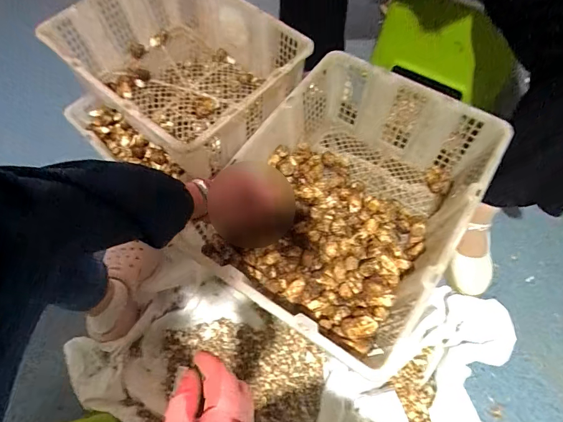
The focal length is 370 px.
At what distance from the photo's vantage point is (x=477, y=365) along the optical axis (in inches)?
28.38

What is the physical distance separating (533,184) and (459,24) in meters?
0.410

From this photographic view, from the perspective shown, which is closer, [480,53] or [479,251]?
[479,251]

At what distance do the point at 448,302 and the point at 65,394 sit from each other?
2.578ft

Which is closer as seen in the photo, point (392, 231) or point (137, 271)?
point (392, 231)

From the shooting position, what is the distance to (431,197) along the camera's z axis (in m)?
0.724

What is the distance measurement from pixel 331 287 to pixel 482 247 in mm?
400

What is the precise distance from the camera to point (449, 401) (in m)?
0.677

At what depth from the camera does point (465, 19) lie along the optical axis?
2.705ft

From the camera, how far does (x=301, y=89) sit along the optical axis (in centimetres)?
65.8

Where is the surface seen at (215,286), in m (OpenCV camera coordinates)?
(-0.140, 0.158, 0.780)

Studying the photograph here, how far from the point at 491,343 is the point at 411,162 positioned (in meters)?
0.398

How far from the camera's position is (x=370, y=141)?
2.589 ft

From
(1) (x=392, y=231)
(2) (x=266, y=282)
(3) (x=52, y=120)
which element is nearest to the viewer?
(2) (x=266, y=282)

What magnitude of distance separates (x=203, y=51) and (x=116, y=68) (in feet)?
0.751

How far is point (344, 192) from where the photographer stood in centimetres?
68.0

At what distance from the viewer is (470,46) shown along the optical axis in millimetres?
886

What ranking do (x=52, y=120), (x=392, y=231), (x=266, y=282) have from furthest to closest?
(x=52, y=120)
(x=392, y=231)
(x=266, y=282)

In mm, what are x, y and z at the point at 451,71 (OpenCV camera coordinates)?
(440, -361, 955)

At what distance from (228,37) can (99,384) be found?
2.709 ft

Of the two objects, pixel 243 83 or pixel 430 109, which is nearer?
pixel 430 109

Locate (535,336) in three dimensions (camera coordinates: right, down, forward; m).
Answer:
(0.520, 0.257, 0.757)

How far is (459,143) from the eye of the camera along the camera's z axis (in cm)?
67.5
